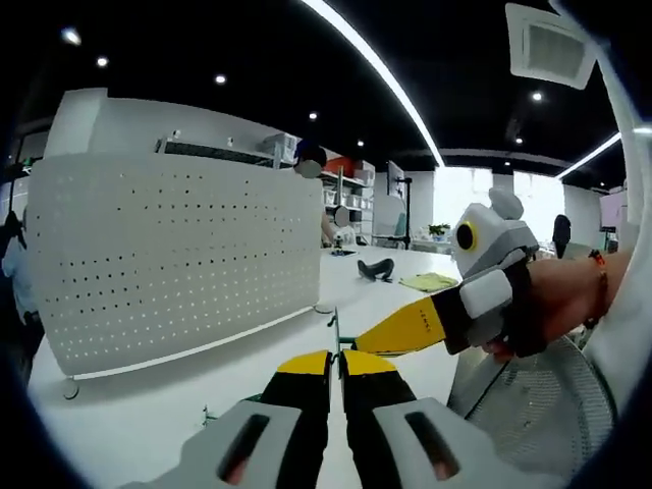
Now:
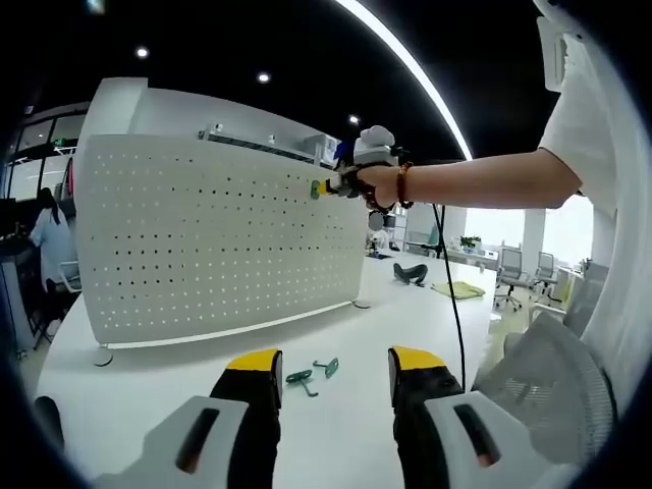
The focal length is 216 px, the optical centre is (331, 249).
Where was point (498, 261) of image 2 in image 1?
hidden
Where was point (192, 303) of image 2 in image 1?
[153, 324]
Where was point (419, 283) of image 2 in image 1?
[386, 279]
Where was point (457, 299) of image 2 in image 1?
[428, 292]
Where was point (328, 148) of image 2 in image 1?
[288, 147]
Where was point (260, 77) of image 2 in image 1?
[217, 79]
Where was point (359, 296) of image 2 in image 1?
[320, 300]
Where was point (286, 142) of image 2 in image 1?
[245, 143]
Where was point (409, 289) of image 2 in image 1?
[375, 286]
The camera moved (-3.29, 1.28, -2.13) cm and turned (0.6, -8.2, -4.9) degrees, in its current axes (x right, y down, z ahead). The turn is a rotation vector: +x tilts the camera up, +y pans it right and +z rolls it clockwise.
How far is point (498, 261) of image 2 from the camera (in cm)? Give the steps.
Same point in image 1: hidden, so can't triangulate
Estimated depth ≈ 282.7 cm
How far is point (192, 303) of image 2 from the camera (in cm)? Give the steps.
Same point in image 1: (153, 324)
Lens distortion: too large to triangulate
Estimated depth ≈ 32.8 cm
